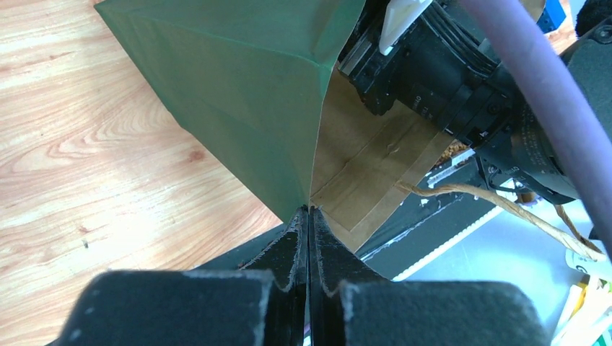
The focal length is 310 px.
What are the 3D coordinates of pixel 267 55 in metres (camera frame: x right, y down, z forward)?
(-0.015, -0.042, 0.108)

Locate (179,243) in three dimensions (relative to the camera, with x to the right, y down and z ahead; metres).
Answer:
(-0.146, 0.075, 0.344)

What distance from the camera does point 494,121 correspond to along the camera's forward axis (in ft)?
0.497

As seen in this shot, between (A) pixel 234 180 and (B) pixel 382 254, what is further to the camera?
(B) pixel 382 254

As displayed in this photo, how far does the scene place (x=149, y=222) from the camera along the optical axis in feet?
1.088

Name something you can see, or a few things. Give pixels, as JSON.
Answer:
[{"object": "twine handle", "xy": [495, 198]}]

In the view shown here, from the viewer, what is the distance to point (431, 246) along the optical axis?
0.484 metres

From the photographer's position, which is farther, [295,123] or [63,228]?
[63,228]

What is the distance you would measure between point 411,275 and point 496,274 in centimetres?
19.3

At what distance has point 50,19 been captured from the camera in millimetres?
292

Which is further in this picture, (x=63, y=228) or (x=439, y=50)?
(x=63, y=228)

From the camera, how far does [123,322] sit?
0.031 metres

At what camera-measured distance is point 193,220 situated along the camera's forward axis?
350 mm

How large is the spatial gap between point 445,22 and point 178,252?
12.97 inches

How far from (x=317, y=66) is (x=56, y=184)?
32.3cm

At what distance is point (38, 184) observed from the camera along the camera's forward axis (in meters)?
0.293

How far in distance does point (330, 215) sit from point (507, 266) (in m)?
0.488

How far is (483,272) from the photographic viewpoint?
21.04 inches
